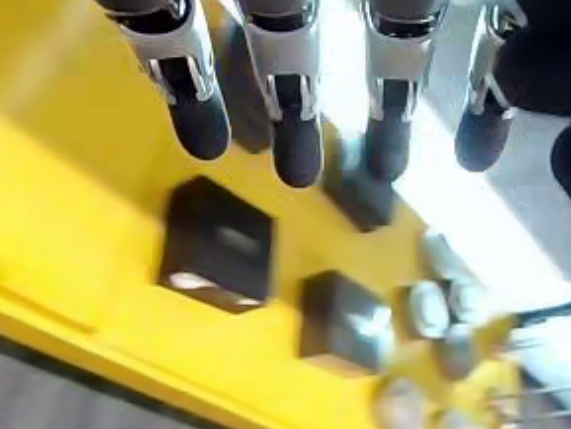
### Depth reading at the surface at (402, 64)?
I'd estimate 13.1 cm.

### From where this photo was taken, how far away is the surface at (42, 382)?
Depth: 68.7 cm.

### How far does the surface at (113, 246) lie from the point of view of this shot?
Around 53.8 cm.

### Camera-to-surface at (372, 333) range?
Maybe 71.6 cm.

